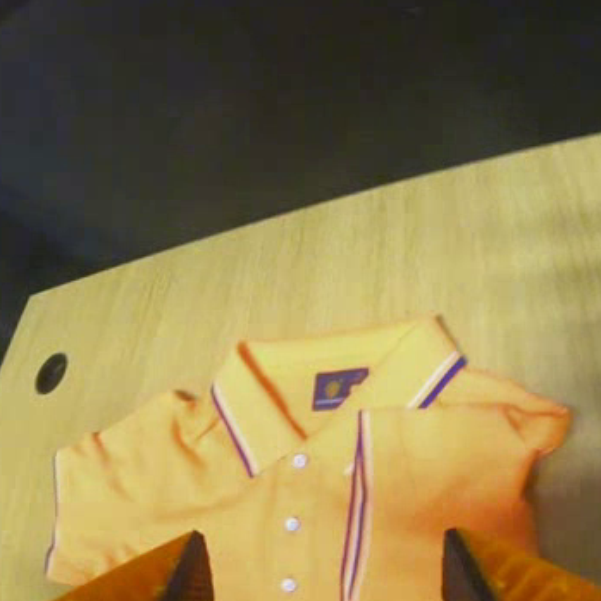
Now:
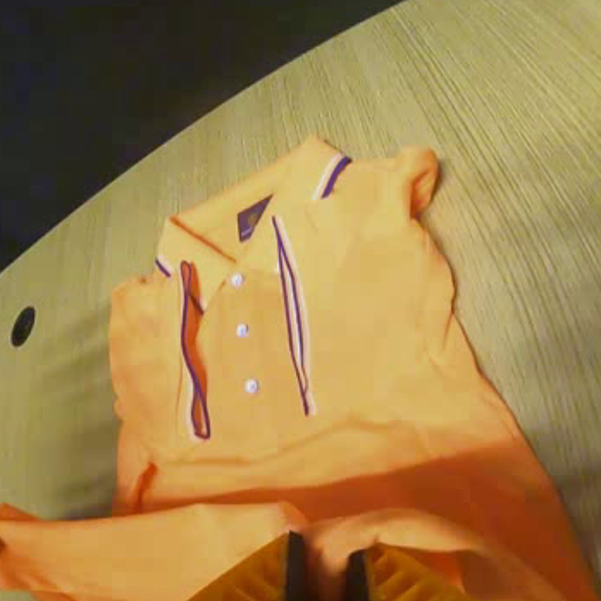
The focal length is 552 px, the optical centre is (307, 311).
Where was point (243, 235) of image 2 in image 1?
[320, 403]
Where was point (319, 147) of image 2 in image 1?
[433, 331]
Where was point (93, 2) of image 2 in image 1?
[206, 53]
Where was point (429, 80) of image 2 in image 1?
[581, 268]
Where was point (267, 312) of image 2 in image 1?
[326, 515]
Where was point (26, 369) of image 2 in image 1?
[44, 426]
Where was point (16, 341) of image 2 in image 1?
[40, 388]
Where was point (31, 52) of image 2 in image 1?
[119, 92]
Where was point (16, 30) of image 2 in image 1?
[104, 63]
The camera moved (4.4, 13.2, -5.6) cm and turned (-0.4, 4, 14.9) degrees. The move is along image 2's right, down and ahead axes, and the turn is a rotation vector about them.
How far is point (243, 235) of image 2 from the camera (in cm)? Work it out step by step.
Same point in image 1: (320, 403)
Lens distortion: too large to triangulate
Estimated depth ≈ 43.6 cm
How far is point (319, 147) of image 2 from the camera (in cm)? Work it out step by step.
Same point in image 1: (433, 331)
Lens distortion: too large to triangulate
Estimated depth ≈ 42.0 cm
